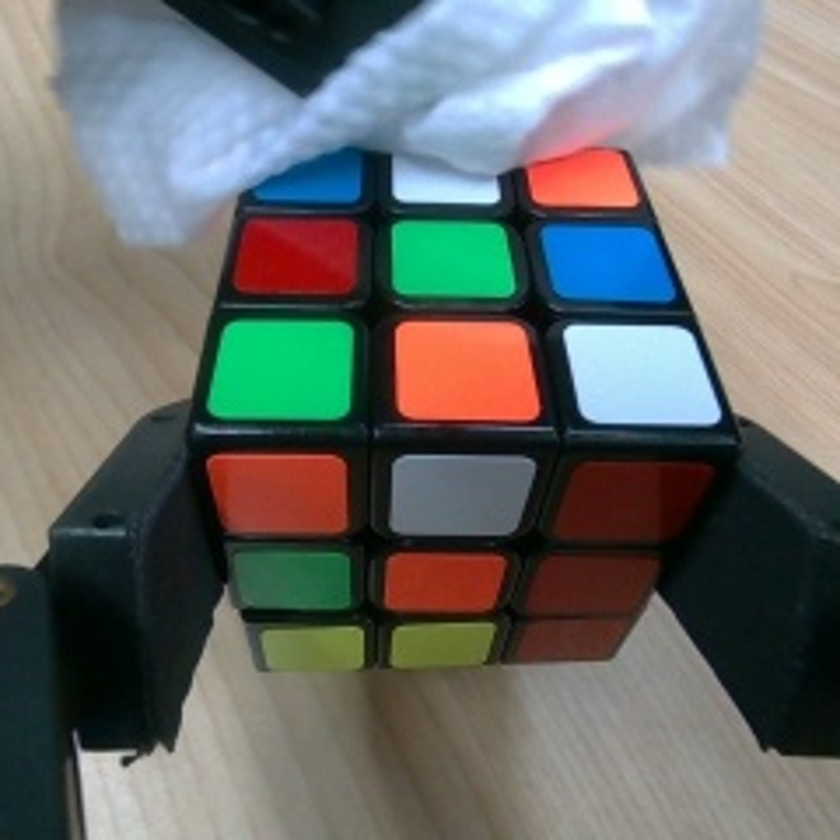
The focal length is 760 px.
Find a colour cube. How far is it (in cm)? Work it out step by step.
Location: (463, 435)
Endpoints: (193, 414), (725, 400)
Span in pixels = √((725 - 193)² + (414 - 400)²) = 532 px
Real span ≈ 4.9 cm
Distance = focal length × real span / span in pixels = 760 × 4.9 / 532 = 7.0 cm
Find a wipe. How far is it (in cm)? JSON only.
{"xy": [502, 82], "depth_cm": 9.2}
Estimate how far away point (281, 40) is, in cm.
9.2
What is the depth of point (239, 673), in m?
0.151
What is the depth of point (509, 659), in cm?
10.2
